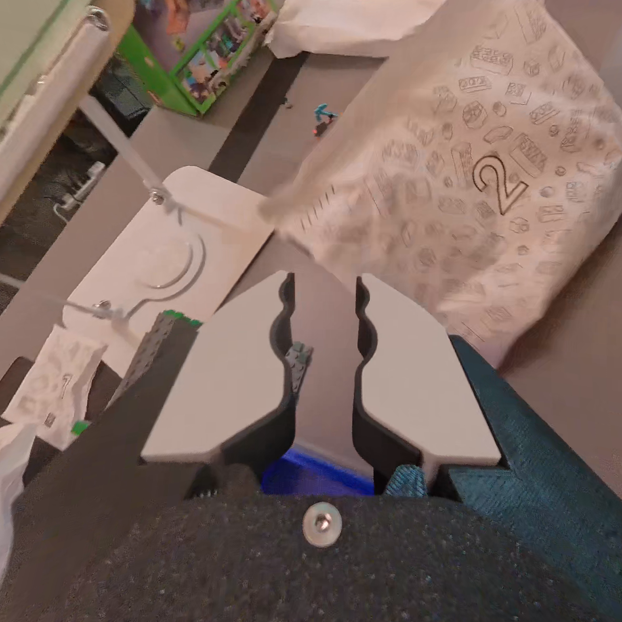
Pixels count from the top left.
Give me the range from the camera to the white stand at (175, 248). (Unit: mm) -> 345 mm
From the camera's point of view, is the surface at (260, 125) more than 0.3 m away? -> yes
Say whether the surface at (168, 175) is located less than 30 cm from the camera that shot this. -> no
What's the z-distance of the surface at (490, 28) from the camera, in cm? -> 18.0 cm
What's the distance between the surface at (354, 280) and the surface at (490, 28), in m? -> 0.169 m
